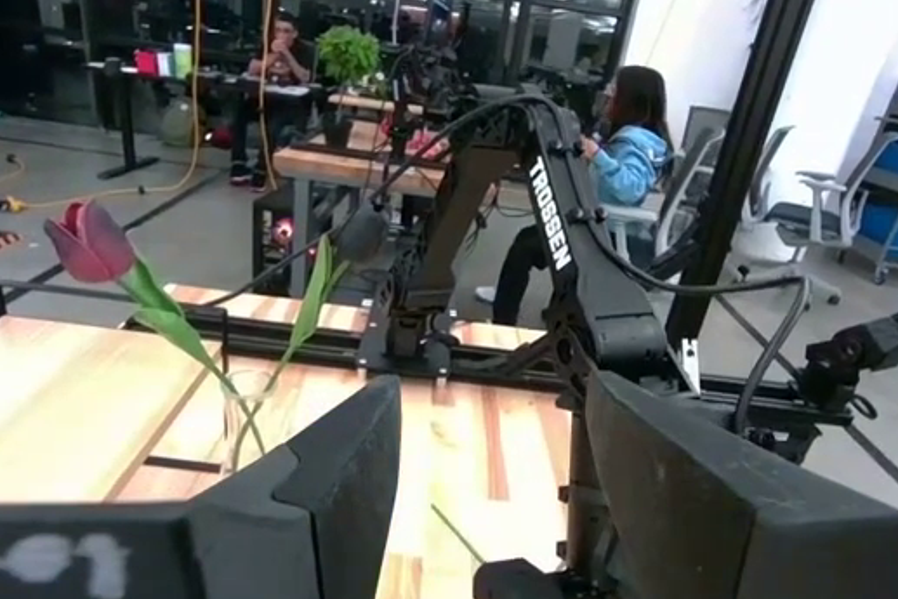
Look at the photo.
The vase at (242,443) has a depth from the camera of 20.4 inches.
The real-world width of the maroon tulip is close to 1.4 inches.
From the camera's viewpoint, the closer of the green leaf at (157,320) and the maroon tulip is the maroon tulip.
